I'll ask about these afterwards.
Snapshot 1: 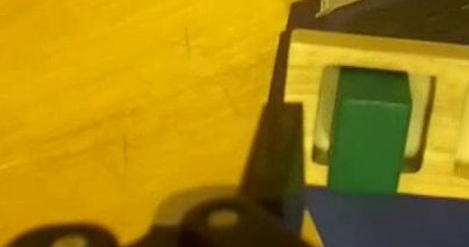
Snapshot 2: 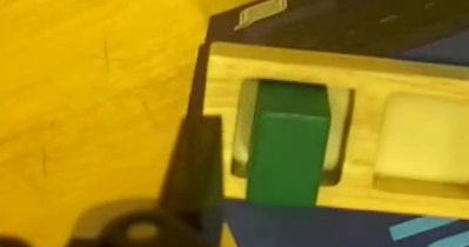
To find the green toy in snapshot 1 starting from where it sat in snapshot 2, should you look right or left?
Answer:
Right
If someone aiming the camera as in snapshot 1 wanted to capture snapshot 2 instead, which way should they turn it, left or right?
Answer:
Right
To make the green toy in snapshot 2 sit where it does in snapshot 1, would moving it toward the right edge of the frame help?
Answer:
Yes
